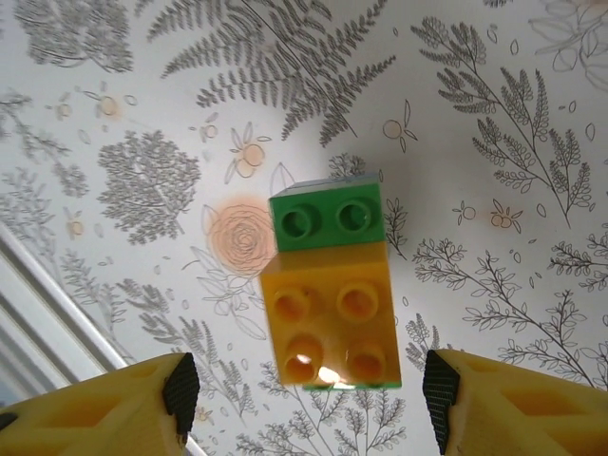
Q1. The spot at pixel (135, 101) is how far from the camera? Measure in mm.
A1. Roughly 187 millimeters

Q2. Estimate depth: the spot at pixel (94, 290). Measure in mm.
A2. Roughly 218 millimeters

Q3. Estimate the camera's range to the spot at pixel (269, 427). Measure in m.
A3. Roughly 0.218 meters

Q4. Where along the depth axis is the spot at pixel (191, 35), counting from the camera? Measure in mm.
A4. Roughly 174 millimeters

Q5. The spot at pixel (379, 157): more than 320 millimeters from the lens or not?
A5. No

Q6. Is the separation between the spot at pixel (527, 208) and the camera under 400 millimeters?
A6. Yes

